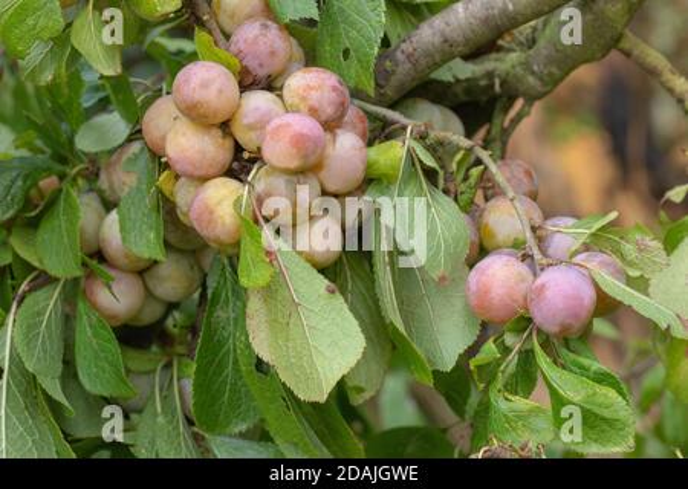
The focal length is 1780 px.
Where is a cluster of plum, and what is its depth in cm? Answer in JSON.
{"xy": [519, 271], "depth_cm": 88.5}
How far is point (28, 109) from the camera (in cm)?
121.7
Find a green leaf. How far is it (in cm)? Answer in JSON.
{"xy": [222, 359], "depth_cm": 98.1}
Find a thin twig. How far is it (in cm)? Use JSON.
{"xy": [473, 150], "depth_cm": 94.5}
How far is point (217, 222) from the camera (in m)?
0.891
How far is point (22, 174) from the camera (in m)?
1.026
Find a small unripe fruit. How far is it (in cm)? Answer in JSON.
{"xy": [217, 213], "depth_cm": 89.1}
